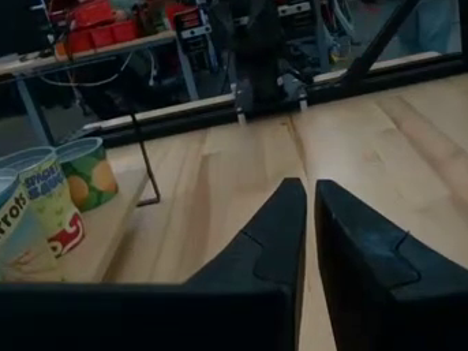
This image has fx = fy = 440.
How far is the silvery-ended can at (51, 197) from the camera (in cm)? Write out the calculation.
Actual size ~ 9.4 cm
Edges: (17, 153), (82, 238)
Size in pixels = sqrt((82 - 17)**2 + (238 - 153)**2) = 107 px
Depth = focal length * actual size / size in pixels = 440 * 9.4 / 107 = 38.7 cm
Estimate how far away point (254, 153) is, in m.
0.621
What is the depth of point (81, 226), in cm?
40.2
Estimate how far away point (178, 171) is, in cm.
61.5
